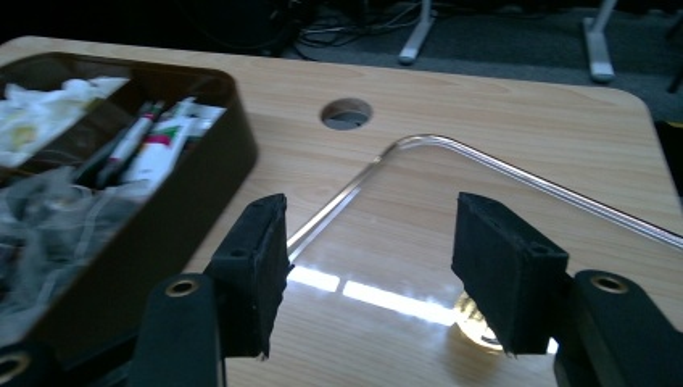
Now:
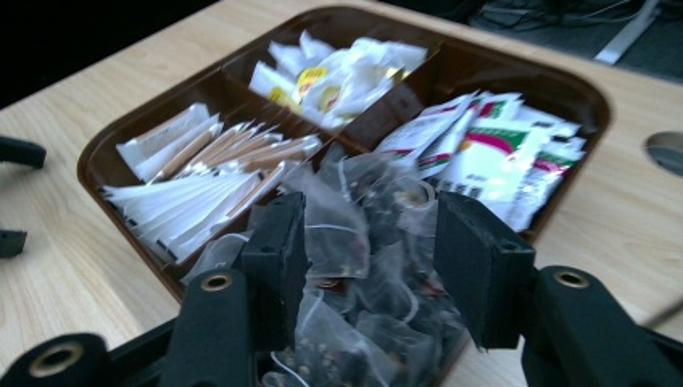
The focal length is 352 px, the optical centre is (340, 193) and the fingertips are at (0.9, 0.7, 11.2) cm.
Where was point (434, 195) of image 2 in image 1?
[90, 194]
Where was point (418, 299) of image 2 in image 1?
[52, 276]
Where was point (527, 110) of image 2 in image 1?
[194, 107]
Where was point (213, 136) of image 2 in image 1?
out of view
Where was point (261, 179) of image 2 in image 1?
out of view
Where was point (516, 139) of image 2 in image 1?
[173, 132]
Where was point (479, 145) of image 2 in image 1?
[151, 145]
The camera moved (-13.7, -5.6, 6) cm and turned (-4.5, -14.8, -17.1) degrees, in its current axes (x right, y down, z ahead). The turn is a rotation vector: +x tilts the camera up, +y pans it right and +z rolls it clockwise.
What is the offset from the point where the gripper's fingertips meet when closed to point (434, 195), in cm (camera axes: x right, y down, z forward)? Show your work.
In image 1: (90, 194)
Lens distortion: small
Corrected for the turn = (90, 194) rotated by (4.5, 14.8, 17.1) degrees = (218, 116)
Shift in x = 218 - 434 = -216 px
Pixels from centre = 218 - 340 = -122 px
Depth = (focal length * move right - pixels from centre * move ahead) / shift = (352 * (-13.7) - (-122) * 6) / (-216) = (-4822.4 - (-732)) / (-216) = -4090.4 / (-216) = 18.9 cm
Right of the camera = (x - centre x) * depth / focal length = (434 - 340) * 18.9 / 352 = 5.0 cm
Down from the camera = (y - centre y) * depth / focal length = (195 - 193) * 18.9 / 352 = 0.1 cm
Offset = (right, down, depth) - fingertips = (5.0, 0.1, 18.9) - (0.9, 0.7, 11.2) = (4.1, -0.6, 7.7) cm
Would the fingertips close on that exact spot? no
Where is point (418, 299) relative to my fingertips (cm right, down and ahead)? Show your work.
In image 1: (52, 276)
Lens distortion: small
Corrected for the turn = (52, 276) rotated by (4.5, 14.8, 17.1) degrees = (174, 175)
Shift in x = 174 - 418 = -244 px
Pixels from centre = 174 - 340 = -166 px
Depth = (focal length * move right - pixels from centre * move ahead) / shift = (352 * (-13.7) - (-166) * 6) / (-244) = (-4822.4 - (-996)) / (-244) = -3826.4 / (-244) = 15.7 cm
Right of the camera = (x - centre x) * depth / focal length = (418 - 340) * 15.7 / 352 = 3.5 cm
Down from the camera = (y - centre y) * depth / focal length = (299 - 193) * 15.7 / 352 = 4.7 cm
Offset = (right, down, depth) - fingertips = (3.5, 4.7, 15.7) - (0.9, 0.7, 11.2) = (2.6, 4.0, 4.5) cm
Would the fingertips close on that exact spot? no
